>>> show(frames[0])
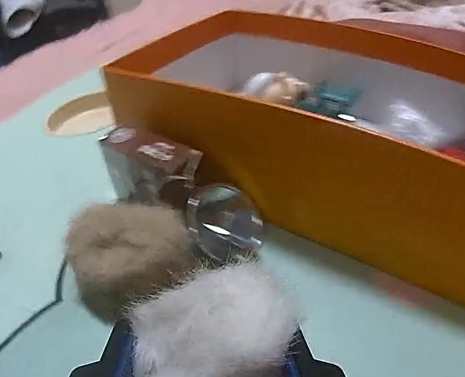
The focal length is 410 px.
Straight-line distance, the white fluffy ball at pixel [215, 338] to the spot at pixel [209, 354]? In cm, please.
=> 0.4 cm
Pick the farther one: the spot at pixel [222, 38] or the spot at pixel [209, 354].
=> the spot at pixel [222, 38]
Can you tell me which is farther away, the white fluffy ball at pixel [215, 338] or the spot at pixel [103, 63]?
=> the spot at pixel [103, 63]
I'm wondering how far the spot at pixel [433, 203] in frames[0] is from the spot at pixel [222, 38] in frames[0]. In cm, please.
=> 21.0 cm
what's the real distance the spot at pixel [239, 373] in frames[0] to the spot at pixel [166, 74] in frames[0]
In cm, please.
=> 21.2 cm
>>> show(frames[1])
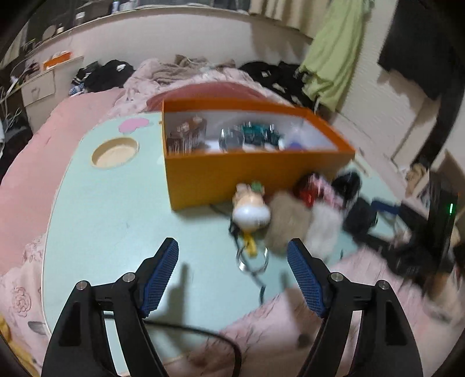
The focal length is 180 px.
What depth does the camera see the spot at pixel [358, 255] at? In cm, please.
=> 15.6 cm
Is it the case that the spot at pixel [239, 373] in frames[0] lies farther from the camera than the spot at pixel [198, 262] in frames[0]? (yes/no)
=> no
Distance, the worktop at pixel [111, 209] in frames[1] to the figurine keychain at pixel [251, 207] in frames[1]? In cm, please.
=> 14.0 cm
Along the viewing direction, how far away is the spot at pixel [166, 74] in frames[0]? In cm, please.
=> 25.7 cm
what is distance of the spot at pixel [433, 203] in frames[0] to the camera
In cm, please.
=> 13.4 cm
